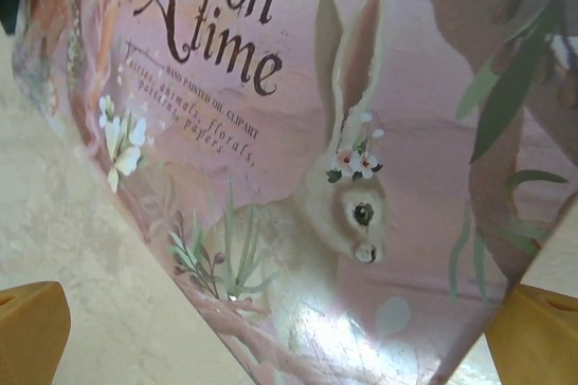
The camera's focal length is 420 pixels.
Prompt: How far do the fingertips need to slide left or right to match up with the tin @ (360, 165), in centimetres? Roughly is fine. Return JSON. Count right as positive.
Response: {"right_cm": 2}

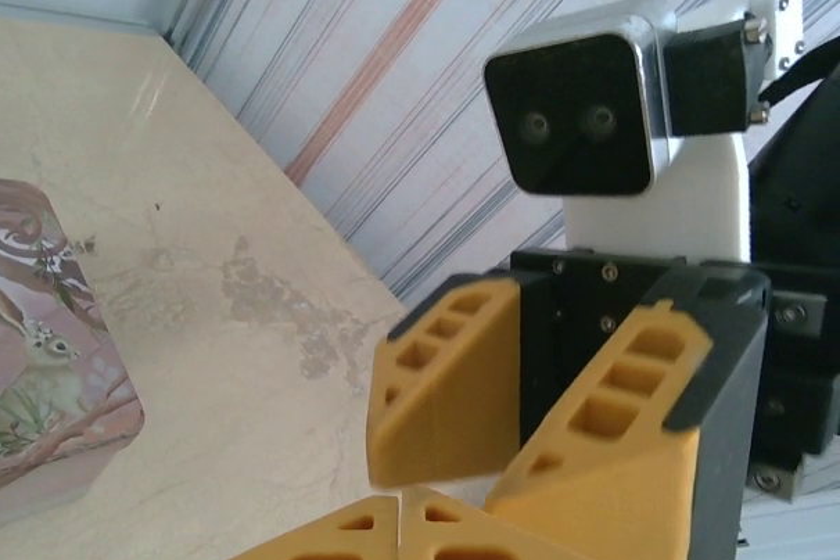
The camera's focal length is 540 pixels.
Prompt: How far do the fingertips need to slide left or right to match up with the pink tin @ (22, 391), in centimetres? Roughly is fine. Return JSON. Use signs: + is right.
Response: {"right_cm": -18}

